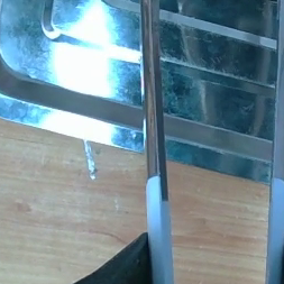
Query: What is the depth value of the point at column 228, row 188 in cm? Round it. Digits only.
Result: 25
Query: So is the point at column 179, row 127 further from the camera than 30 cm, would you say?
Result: nope
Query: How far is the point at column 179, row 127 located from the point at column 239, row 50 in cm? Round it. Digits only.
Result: 5
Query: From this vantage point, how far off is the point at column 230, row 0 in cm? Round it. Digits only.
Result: 23
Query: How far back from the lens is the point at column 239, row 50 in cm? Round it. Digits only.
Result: 23
